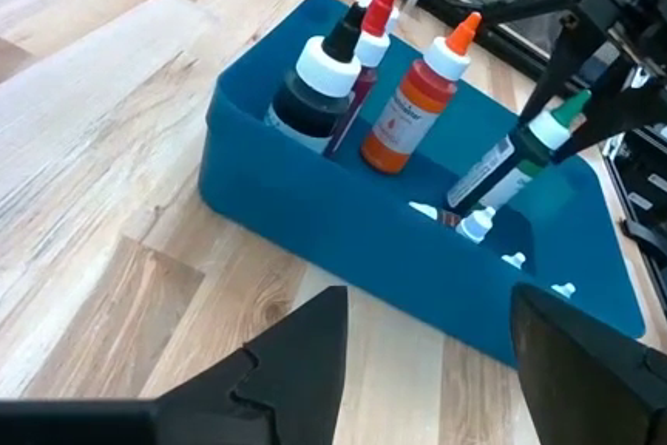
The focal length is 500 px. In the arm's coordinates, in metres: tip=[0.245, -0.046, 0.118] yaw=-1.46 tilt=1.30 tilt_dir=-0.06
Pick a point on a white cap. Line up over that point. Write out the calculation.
White cap: pixel (328, 73)
Going straight down, the gripper lands: below the picture
Gap right in the picture ~ -0.031 m
Gap up in the picture ~ 0.141 m
Picture right, in the arm's axes = (cos(yaw), sin(yaw)) = (cos(-1.46), sin(-1.46)) = (0.111, -0.994)
Picture up, in the arm's axes = (-sin(yaw), cos(yaw)) = (0.994, 0.111)
Move = gap right * picture right + gap up * picture up = -0.031 * (0.111, -0.994) + 0.141 * (0.994, 0.111) = (0.137, 0.046) m
Goal = tip + move = (0.245, -0.046) + (0.137, 0.046) = (0.382, 0.000) m
Length of the move = sqrt(0.137**2 + 0.046**2) = 0.145 m
Lined up before the move (within 0.02 m)? 0.145 >= 0.02, so no
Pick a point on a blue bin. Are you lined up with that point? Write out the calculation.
Blue bin: pixel (311, 201)
Going straight down, the gripper lands: below the picture
Gap right in the picture ~ -0.011 m
Gap up in the picture ~ 0.122 m
Picture right, in the arm's axes = (cos(yaw), sin(yaw)) = (cos(-1.46), sin(-1.46)) = (0.111, -0.994)
Picture up, in the arm's axes = (-sin(yaw), cos(yaw)) = (0.994, 0.111)
Move = gap right * picture right + gap up * picture up = -0.011 * (0.111, -0.994) + 0.122 * (0.994, 0.111) = (0.120, 0.024) m
Goal = tip + move = (0.245, -0.046) + (0.120, 0.024) = (0.365, -0.022) m
Length of the move = sqrt(0.120**2 + 0.024**2) = 0.122 m
Lined up (within 0.02 m)? 0.122 >= 0.02, so no
